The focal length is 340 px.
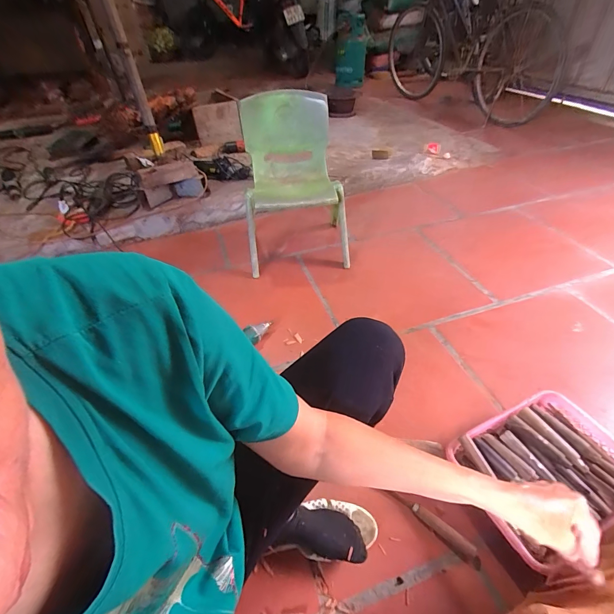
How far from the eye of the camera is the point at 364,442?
0.395 metres

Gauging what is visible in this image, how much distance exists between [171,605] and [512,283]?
50.52 inches

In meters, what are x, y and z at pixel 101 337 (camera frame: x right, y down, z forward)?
(-0.122, 0.018, 0.204)

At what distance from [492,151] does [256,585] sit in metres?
2.510

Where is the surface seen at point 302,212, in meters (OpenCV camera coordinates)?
(-0.020, -0.454, 1.647)

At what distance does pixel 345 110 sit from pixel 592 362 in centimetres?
233.5

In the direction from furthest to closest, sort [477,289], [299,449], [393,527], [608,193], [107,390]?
[608,193] > [477,289] > [393,527] > [299,449] > [107,390]

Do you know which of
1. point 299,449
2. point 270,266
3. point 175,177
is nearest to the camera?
point 299,449

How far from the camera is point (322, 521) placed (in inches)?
23.07

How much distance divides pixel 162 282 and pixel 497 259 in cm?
132.6

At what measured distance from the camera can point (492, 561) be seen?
1.866ft

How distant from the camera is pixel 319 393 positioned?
427mm

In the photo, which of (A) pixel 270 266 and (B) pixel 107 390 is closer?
(B) pixel 107 390

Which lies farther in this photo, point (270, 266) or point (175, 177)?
point (175, 177)

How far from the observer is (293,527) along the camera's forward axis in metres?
0.565

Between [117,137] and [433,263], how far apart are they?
74.60 inches

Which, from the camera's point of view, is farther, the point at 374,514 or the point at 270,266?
the point at 270,266

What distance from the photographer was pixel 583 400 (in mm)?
797

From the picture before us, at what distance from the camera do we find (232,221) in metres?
1.477

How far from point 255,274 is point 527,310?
2.930 ft

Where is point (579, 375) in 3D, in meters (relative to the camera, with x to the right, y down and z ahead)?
(0.701, 0.176, 0.846)

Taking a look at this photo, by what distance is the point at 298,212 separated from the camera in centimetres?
165.7

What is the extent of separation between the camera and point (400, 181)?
69.55 inches
